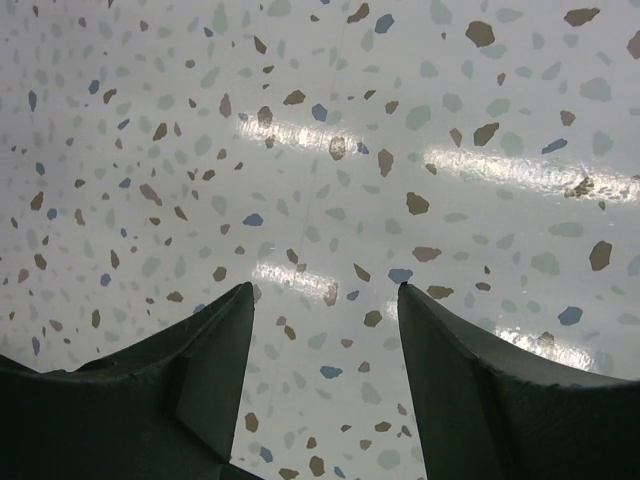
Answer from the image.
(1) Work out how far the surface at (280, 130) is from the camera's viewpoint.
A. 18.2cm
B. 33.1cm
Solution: B
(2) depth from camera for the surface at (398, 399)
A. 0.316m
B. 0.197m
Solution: A
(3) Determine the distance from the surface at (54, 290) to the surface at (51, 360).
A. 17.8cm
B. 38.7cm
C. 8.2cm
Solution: C
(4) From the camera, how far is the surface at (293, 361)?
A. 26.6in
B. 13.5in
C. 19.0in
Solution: B
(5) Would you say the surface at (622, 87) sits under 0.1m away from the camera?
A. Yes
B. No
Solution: B
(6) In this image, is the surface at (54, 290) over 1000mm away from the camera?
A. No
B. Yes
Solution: A
